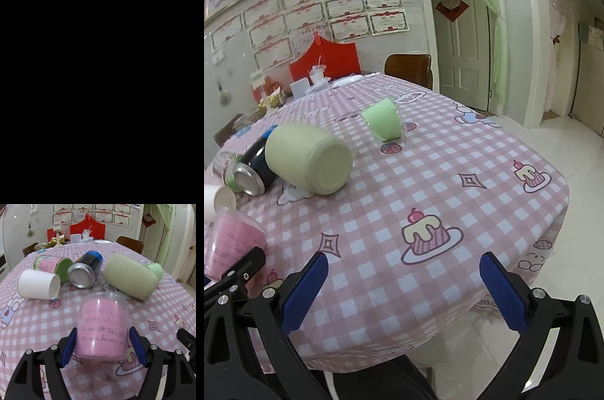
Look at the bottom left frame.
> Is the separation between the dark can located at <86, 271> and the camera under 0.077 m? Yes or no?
No
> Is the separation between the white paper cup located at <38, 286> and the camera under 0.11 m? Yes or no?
No
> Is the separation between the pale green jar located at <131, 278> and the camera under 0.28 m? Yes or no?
Yes
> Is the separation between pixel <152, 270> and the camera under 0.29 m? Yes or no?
Yes
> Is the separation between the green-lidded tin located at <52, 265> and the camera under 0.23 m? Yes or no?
Yes
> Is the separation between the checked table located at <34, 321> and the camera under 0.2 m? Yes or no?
Yes
